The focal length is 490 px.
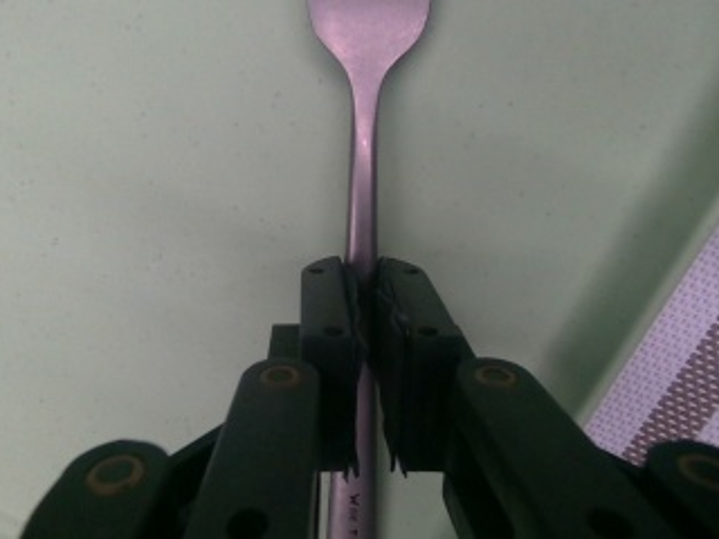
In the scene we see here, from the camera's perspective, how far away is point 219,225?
0.367 ft

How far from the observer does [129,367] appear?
0.123 m

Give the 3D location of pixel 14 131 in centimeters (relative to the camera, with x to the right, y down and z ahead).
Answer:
(-8.3, -3.3, 10.9)

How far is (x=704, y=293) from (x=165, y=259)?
4.77 inches

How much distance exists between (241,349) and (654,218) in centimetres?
9.5

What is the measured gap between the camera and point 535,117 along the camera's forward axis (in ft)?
0.332

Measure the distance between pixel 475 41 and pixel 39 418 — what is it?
146mm

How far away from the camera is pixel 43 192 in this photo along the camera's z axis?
4.44 inches

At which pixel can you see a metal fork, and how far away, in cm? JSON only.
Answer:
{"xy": [362, 169], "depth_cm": 10.3}

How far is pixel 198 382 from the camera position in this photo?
12.2cm

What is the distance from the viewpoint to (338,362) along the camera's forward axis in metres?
0.074

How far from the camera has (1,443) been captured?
13.2cm

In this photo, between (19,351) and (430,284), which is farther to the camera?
(19,351)

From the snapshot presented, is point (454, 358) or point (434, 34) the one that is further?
point (434, 34)

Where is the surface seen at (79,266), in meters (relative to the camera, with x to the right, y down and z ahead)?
(-0.070, -0.001, 0.117)

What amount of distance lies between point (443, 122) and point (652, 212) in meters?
0.045

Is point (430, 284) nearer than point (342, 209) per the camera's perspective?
Yes

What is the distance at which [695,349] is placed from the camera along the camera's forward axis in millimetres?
114
